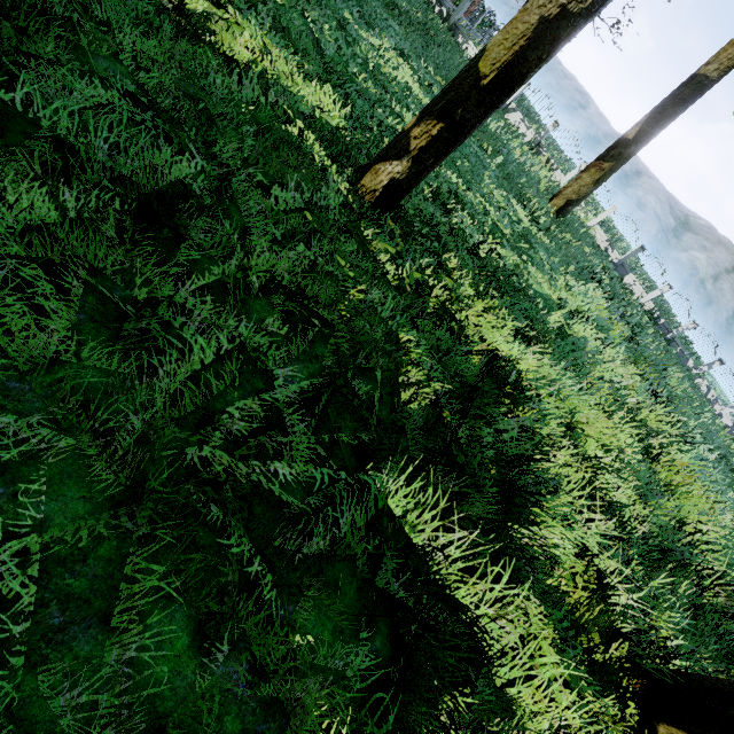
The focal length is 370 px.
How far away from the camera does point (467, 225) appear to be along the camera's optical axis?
8.97 meters

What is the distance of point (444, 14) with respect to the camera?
958 inches

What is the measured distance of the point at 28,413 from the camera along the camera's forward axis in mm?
2172

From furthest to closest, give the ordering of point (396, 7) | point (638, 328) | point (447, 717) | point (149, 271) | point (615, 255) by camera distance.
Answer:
point (615, 255), point (638, 328), point (396, 7), point (447, 717), point (149, 271)

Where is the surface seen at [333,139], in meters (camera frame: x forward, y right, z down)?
(6.39, -0.59, -3.96)

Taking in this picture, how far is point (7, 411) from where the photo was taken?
6.95 feet

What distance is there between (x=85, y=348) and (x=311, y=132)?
5048 millimetres

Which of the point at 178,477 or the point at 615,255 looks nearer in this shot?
the point at 178,477

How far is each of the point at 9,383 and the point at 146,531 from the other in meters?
1.19

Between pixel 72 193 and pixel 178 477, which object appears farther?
pixel 72 193

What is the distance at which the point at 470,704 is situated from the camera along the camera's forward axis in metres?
3.11

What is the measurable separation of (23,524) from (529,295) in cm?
1009

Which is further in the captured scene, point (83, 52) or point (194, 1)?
point (194, 1)

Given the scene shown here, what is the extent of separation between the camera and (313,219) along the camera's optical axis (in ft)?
15.2

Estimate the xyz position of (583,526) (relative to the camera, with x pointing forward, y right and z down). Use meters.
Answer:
(5.77, 3.40, 2.52)

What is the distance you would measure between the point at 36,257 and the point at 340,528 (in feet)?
9.79

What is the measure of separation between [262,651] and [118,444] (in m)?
1.63

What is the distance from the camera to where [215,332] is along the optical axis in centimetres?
312

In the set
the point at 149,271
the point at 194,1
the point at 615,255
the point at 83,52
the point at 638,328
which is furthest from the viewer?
the point at 615,255

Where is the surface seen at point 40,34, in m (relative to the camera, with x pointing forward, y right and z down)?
(3.33, -2.96, -3.01)

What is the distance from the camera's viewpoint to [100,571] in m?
2.07

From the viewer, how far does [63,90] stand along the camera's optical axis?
333 cm

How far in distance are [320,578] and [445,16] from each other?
1297 inches
